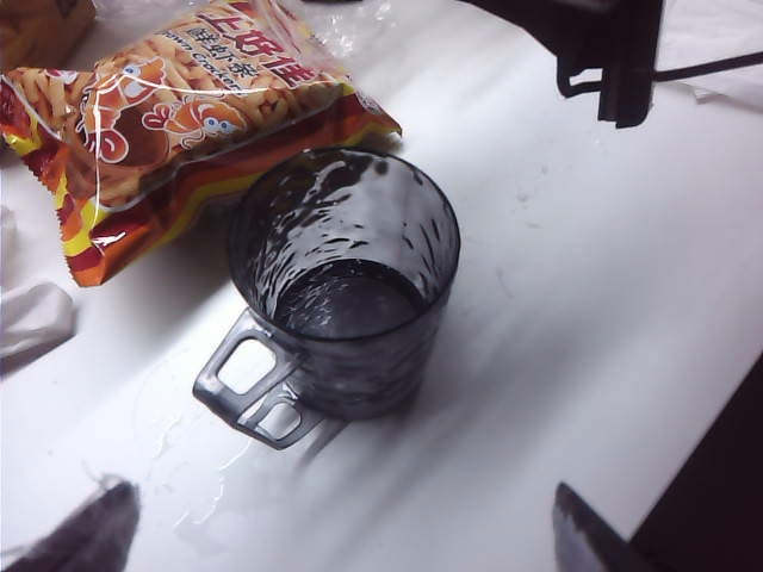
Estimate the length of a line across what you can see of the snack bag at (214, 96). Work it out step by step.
Real span ≈ 16.1 cm
Edges: (42, 182), (320, 44)
Apparent span = √((320 - 42)² + (182 - 44)²) = 310 px
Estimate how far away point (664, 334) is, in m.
0.271
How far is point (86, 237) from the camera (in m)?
0.231
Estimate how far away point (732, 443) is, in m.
0.246
